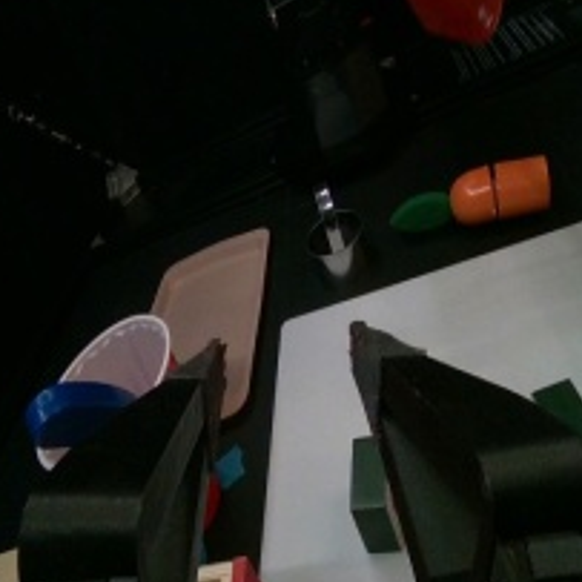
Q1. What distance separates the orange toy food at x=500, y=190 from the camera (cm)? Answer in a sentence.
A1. I'd estimate 36.1 centimeters.

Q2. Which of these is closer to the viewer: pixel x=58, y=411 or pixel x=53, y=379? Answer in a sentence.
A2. That's pixel x=58, y=411.

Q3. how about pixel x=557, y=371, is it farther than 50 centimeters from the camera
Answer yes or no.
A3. no

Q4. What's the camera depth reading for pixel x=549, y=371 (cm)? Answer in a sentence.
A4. That's 27.6 centimeters.

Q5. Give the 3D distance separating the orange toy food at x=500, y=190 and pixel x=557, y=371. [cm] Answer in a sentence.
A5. That's roughly 13.1 centimeters.

